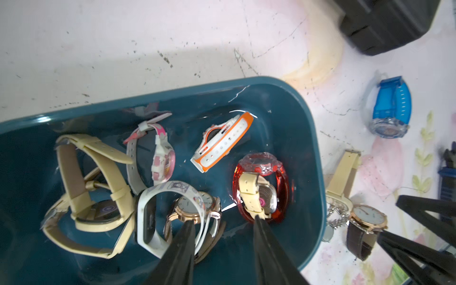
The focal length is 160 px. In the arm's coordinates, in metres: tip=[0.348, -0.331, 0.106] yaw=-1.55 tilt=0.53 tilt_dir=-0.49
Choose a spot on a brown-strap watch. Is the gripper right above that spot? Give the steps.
Brown-strap watch: at (368, 220)
Spot straight below the gripper: (206, 192)
Offset right in the picture ~ 0.225 m
Offset up in the picture ~ -0.056 m
Picture right, in the arm's axes = (cos(yaw), sin(yaw)) = (cos(-1.55), sin(-1.55)) = (0.021, -1.000)
Picture up, in the arm's axes = (-sin(yaw), cos(yaw)) = (1.000, 0.021)
Move = offset right * picture right + offset up * picture up = 0.225 * (0.021, -1.000) + (-0.056) * (1.000, 0.021) = (-0.051, -0.226) m
Goal = tip + move = (0.348, -0.331) + (-0.051, -0.226) = (0.297, -0.557) m
Length of the move = sqrt((-0.051)**2 + (-0.226)**2) = 0.232 m
Lined up (within 0.02 m)? 0.232 >= 0.02, so no
